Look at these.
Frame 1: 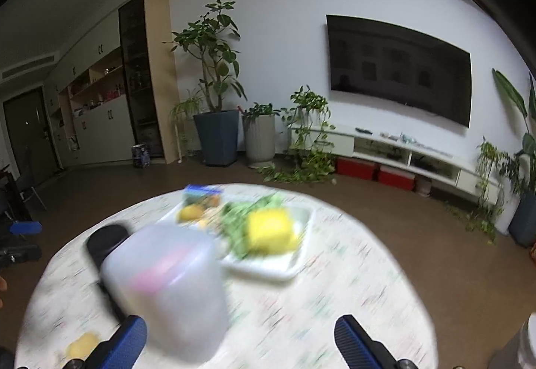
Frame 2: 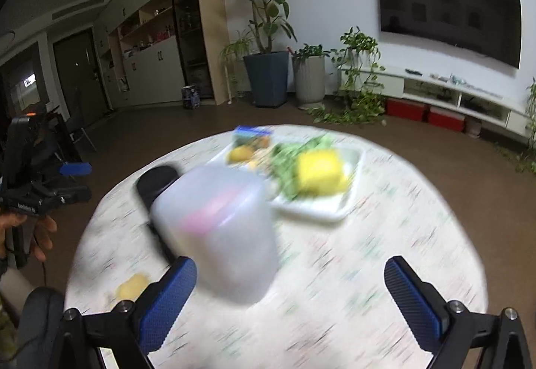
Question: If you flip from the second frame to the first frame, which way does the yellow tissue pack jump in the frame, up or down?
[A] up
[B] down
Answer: B

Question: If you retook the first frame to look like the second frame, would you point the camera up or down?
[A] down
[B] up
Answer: A

